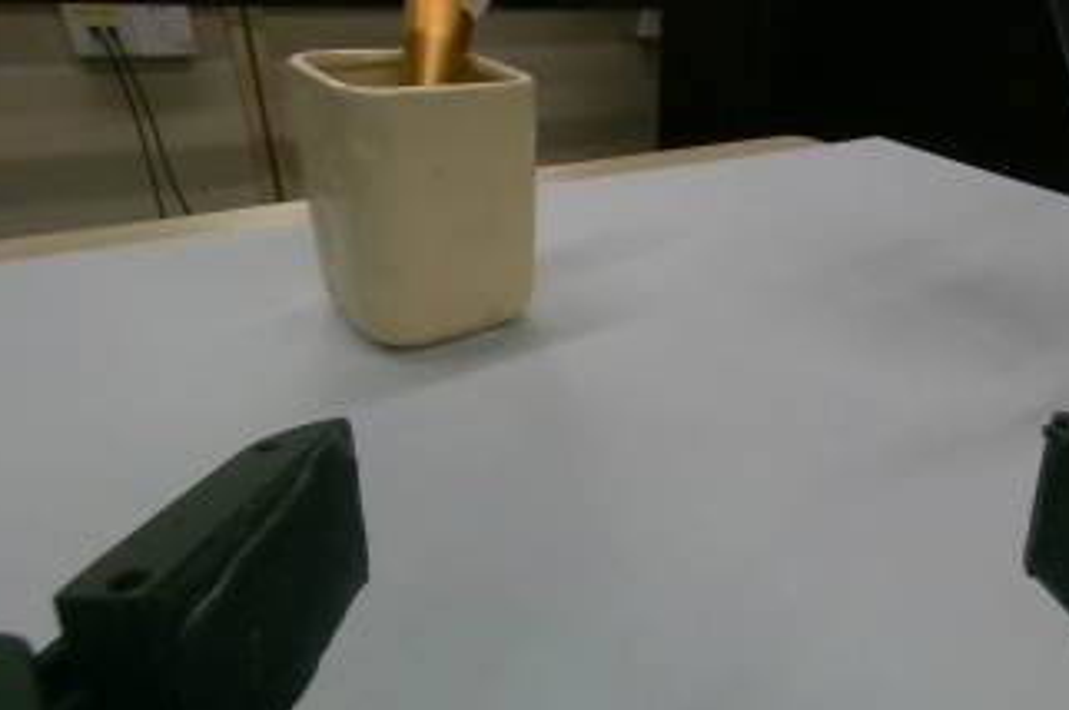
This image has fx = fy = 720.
Q1. How wide is the cream square cup at 416,150, for grasping purposes in millimetres? Digits only.
A1. 92

